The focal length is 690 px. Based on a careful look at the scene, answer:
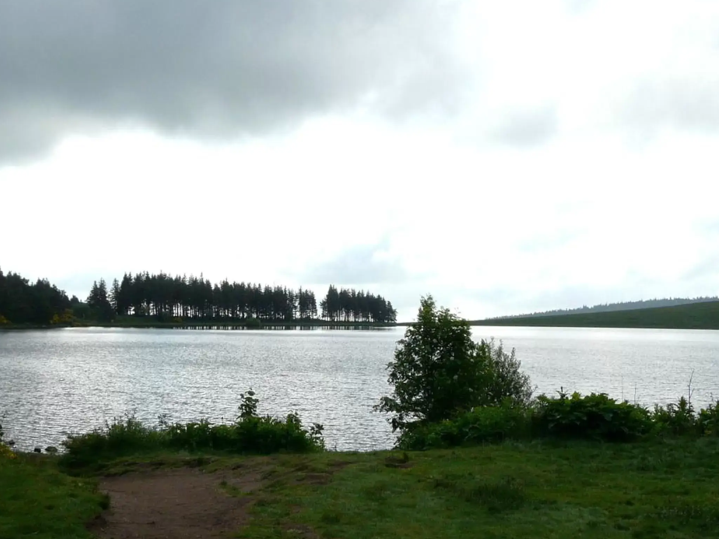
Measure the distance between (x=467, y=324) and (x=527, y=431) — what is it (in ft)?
32.8

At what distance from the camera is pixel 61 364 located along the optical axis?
191 ft

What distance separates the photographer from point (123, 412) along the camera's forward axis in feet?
106

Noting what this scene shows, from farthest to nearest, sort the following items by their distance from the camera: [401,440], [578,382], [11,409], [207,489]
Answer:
[578,382] → [11,409] → [401,440] → [207,489]

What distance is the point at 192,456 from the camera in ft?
56.9

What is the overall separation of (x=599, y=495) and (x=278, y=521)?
5.16 metres

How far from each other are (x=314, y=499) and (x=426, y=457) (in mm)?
4524

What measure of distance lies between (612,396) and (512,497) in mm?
33874

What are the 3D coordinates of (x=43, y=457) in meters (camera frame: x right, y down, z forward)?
(-8.92, 5.33, 18.93)

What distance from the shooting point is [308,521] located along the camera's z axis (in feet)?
32.3

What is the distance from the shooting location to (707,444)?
49.6ft

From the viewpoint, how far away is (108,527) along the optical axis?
9.48 m

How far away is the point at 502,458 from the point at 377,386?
32.1 meters

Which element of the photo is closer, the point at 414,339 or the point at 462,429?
the point at 462,429

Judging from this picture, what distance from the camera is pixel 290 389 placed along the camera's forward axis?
4329cm

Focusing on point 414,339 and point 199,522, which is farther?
point 414,339

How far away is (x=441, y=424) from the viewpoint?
66.3 feet

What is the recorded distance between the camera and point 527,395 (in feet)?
104

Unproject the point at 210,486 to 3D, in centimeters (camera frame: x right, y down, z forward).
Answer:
(-293, 430, 1338)

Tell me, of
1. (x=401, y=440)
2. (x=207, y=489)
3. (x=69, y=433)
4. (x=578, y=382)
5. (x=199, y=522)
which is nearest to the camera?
(x=199, y=522)

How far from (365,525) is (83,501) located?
14.4 feet

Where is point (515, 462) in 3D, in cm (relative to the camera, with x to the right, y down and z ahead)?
(315, 391, 1394)

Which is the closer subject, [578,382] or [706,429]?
[706,429]
